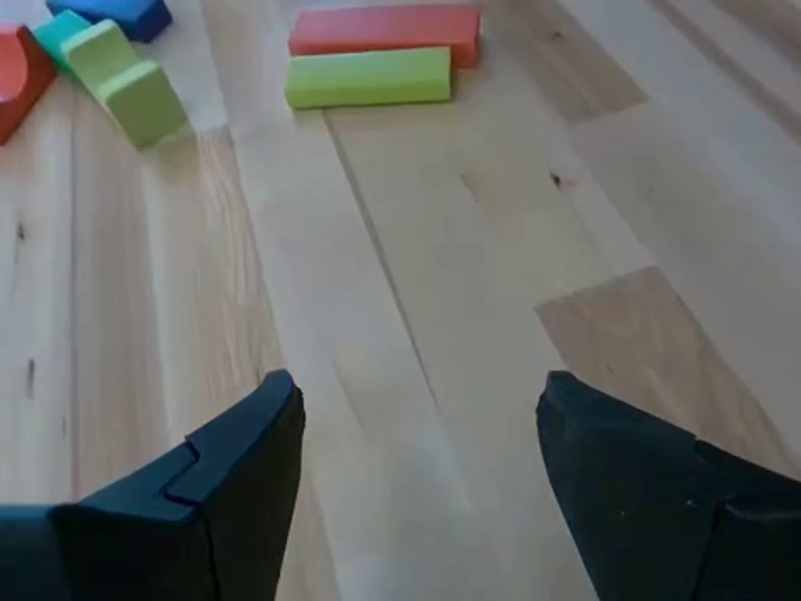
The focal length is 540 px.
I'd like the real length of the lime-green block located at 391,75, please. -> 75 millimetres.
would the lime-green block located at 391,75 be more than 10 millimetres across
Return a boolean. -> True
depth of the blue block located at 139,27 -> 296 millimetres.
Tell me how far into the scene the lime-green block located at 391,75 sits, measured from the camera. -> 240 millimetres.
